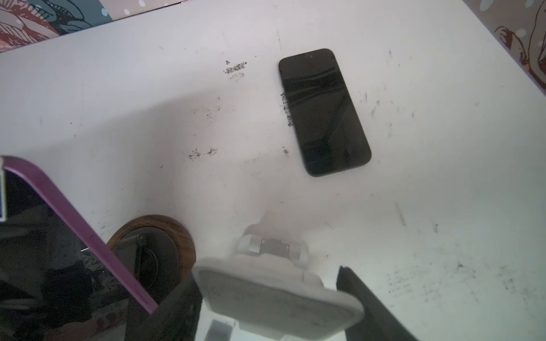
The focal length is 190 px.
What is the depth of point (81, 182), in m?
0.214
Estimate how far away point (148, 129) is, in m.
0.231
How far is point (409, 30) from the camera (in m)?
0.259
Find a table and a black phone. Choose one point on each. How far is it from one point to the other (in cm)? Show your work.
Table: pixel (147, 103), depth ≈ 24.2 cm
Black phone: pixel (325, 112), depth ≈ 22.0 cm
Gap across the image ≈ 21.9 cm
Depth gap = 24.2 − 22.0 = 2.2 cm
Distance = √(gap across the image² + depth gap²) = √(21.9² + 2.2²) = 22.0 cm
